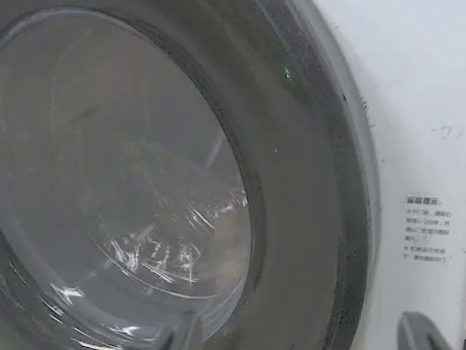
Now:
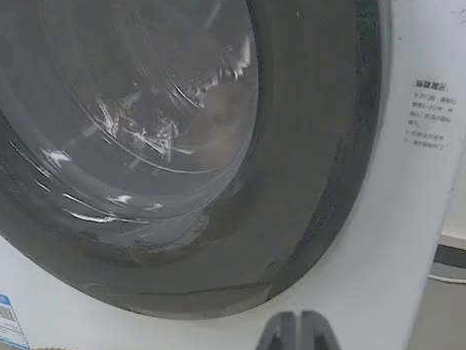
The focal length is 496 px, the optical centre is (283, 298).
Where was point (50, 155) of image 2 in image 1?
[63, 293]
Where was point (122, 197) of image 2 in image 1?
[129, 329]
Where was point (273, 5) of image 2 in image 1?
[252, 144]
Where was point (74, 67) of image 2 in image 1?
[83, 212]
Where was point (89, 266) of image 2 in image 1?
out of view
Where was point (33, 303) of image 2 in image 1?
out of view
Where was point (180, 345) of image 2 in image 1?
out of view
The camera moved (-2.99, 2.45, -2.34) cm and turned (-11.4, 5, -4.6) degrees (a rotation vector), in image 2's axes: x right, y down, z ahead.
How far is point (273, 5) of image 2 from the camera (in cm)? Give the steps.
Same point in image 1: (252, 144)
Lens distortion: small
With the camera's turn undone = (252, 144) rotated by (11.4, -5, 4.6) degrees = (221, 21)
Shift in x = 221 - 273 = -52 px
Pixels from centre = 221 - 283 = -62 px
Depth = (focal length × move right - pixels from centre × move ahead) / shift = (496 × (-2.99) - (-62) × (-2.34)) / (-52) = (-1483.04 - 145.08) / (-52) = -1628.12 / (-52) = 31.3 cm
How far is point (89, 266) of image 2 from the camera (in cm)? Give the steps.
Same point in image 1: out of view, so can't triangulate
Estimated depth ≈ 51.6 cm
